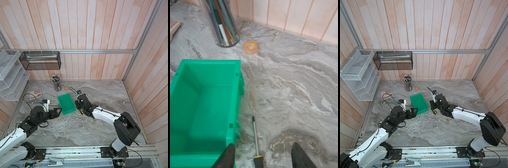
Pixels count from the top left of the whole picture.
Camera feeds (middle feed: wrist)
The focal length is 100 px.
[request] Should the end effector go left or right so it's aligned with the screwdriver at 257,151?
[reply] left
[request] would 5 centimetres of forward travel leave the gripper short of the screwdriver at 257,151
Reply YES or NO.
[reply] YES
